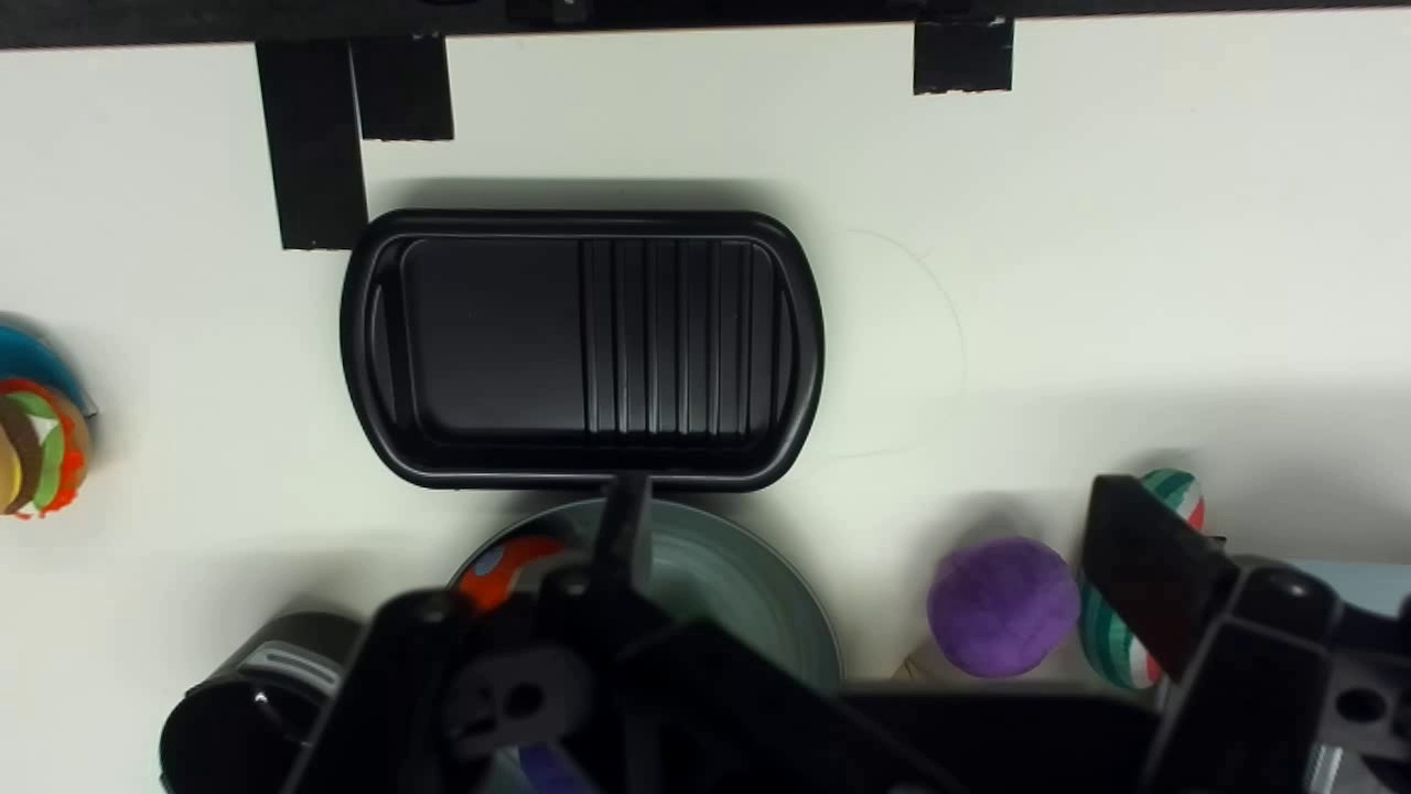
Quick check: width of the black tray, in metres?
About 0.150 meters, judging by the image.

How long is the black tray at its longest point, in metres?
Approximately 0.255 meters.

